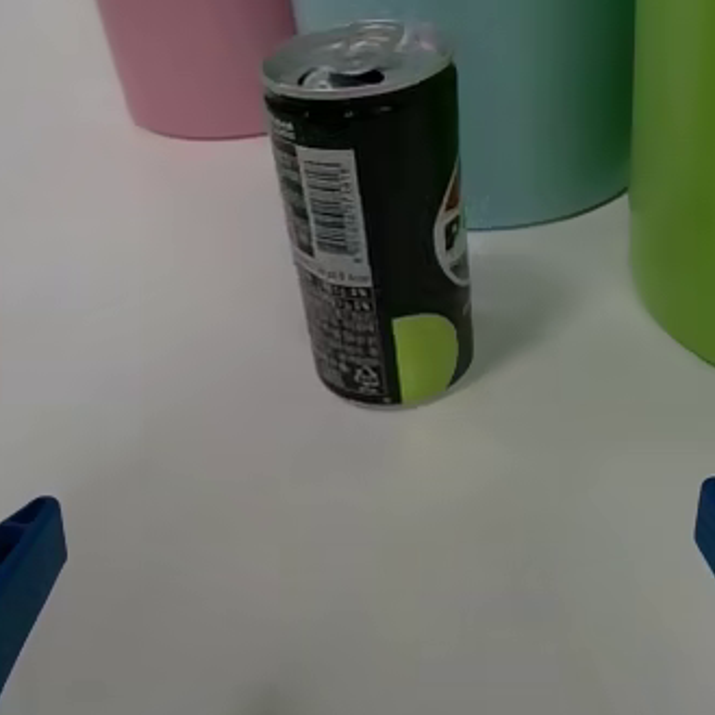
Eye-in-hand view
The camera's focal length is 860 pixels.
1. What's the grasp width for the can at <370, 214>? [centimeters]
I'd put it at 4.9 centimeters.
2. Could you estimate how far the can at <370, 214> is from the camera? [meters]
0.219 meters or so.
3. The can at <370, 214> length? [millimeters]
Roughly 112 millimeters.
